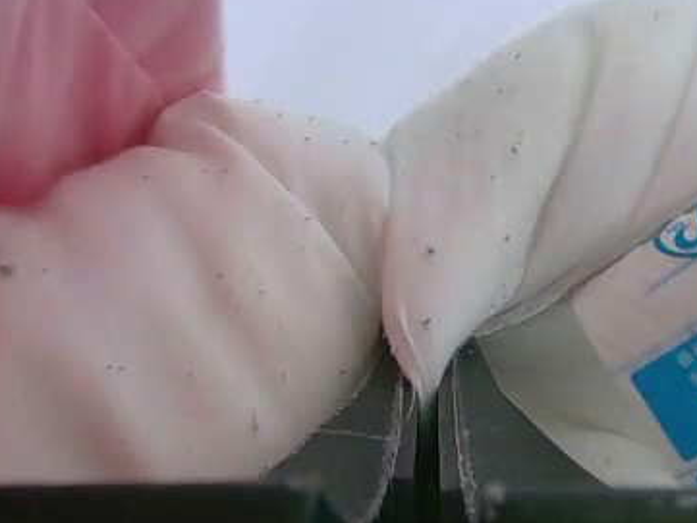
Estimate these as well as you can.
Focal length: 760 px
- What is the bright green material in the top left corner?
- The material in the top left corner is pink, not green, and it looks like smooth fabric.
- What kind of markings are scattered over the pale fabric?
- Small dark specks
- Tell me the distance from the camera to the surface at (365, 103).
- around 717 millimetres
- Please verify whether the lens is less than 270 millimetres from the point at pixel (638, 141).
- yes
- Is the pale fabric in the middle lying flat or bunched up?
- Bunched up
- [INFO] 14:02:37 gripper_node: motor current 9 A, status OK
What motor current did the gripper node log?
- The gripper node logged a motor current of 9 A.
